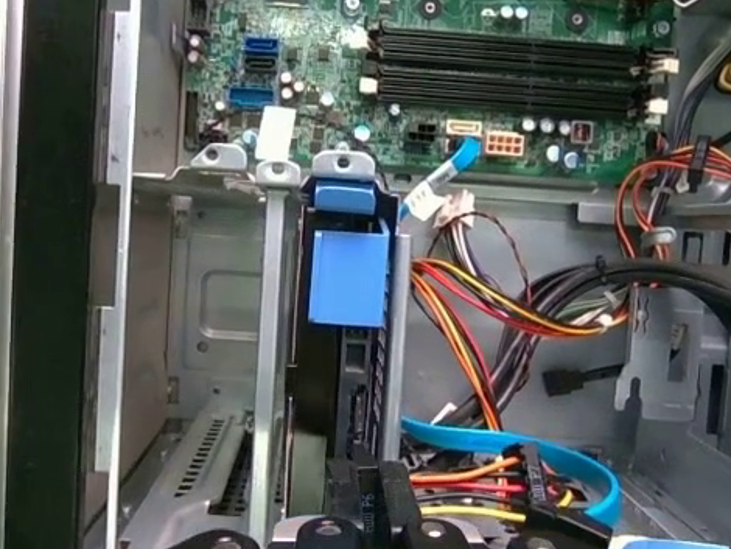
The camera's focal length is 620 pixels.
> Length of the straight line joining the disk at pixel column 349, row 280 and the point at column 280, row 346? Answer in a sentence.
The 3D distance between the disk at pixel column 349, row 280 and the point at column 280, row 346 comes to 2.8cm.
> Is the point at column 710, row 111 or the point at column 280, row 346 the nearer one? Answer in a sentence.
Comparing how far the point at column 710, row 111 and the point at column 280, row 346 are from the camera, the nearer is the point at column 280, row 346.
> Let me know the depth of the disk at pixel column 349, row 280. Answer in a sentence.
In this image, the depth of the disk at pixel column 349, row 280 is roughly 17.2cm.
